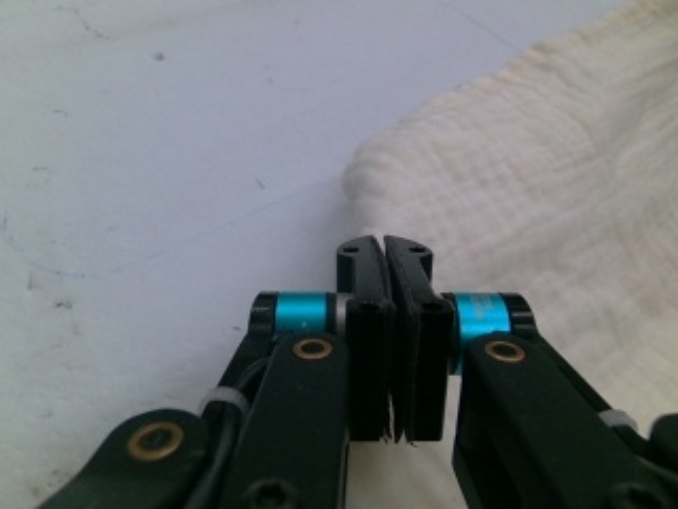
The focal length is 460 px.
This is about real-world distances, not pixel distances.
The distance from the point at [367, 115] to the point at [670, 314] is 15.5 cm.
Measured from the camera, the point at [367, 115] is 22.8 cm away.
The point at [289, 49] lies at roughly 25.3 cm from the camera.
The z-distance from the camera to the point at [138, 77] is 22.3 cm.
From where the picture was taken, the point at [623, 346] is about 16.6 cm away.
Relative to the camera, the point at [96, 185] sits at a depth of 18.1 cm.
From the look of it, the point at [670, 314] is 17.9 cm from the camera.
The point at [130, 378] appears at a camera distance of 14.0 cm.
